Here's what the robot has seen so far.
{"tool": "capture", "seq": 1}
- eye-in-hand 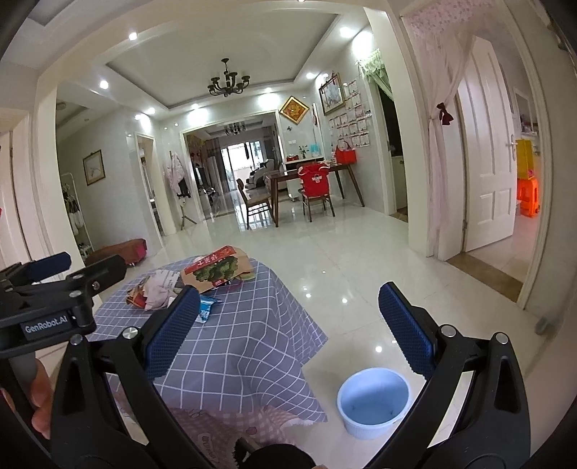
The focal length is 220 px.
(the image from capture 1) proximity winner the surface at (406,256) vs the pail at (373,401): The pail at (373,401)
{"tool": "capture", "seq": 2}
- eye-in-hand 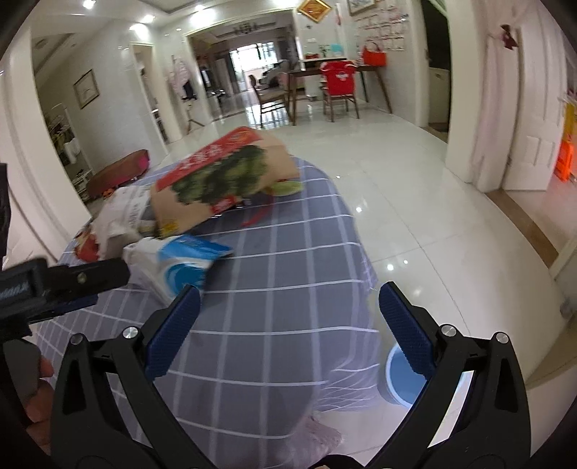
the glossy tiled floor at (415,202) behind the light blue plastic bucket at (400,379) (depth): 0.71 m
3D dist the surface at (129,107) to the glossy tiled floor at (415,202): 3.39 m
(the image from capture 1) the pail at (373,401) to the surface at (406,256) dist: 1.38 m
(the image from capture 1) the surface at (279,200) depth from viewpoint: 4.91 m
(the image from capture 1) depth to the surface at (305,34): 2.18 m
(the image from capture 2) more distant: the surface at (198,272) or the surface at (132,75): The surface at (132,75)
